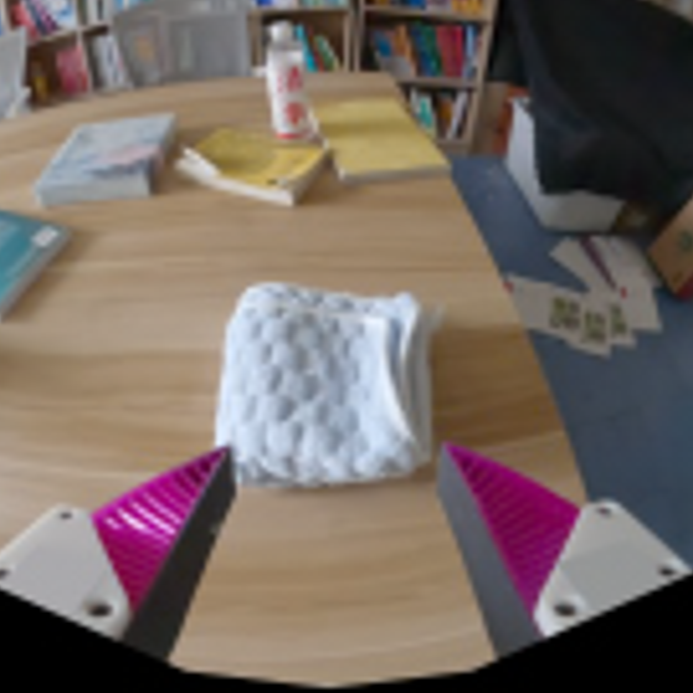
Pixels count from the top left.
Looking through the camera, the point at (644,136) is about 136 cm away.
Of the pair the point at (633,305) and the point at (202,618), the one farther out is the point at (633,305).
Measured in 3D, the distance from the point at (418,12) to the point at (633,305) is 150 cm.
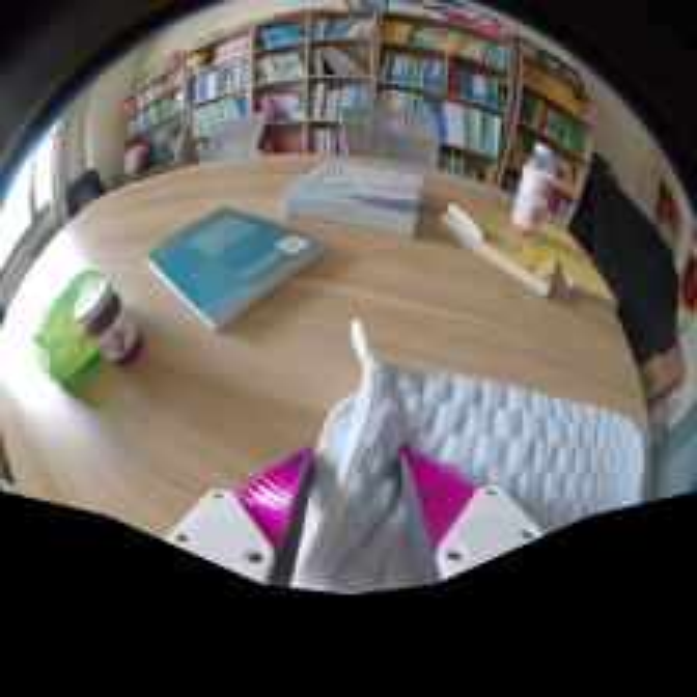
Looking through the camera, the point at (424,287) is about 32 cm away.
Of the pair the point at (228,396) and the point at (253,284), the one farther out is the point at (253,284).
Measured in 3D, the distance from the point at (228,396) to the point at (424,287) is 25 cm.
